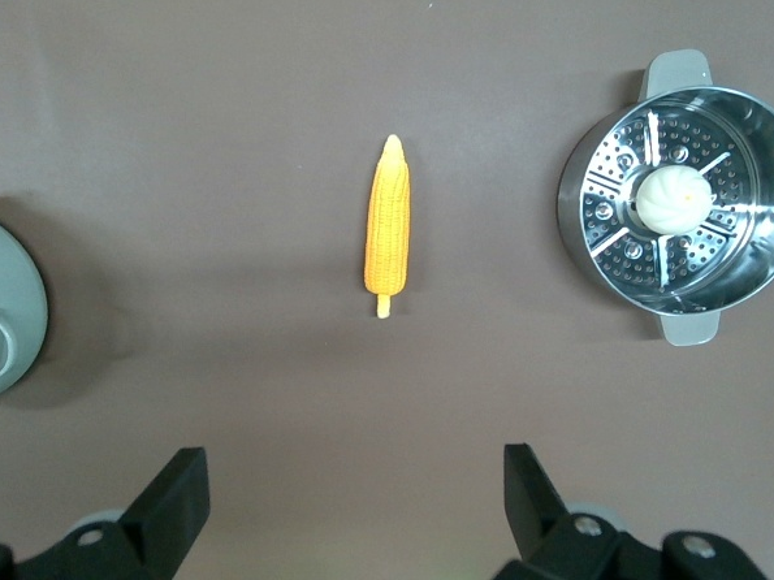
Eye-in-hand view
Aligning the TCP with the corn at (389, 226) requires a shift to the right.
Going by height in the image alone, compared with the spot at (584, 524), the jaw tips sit higher.
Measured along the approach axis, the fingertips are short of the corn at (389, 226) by 15.6 inches.
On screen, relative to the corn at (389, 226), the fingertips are lower.
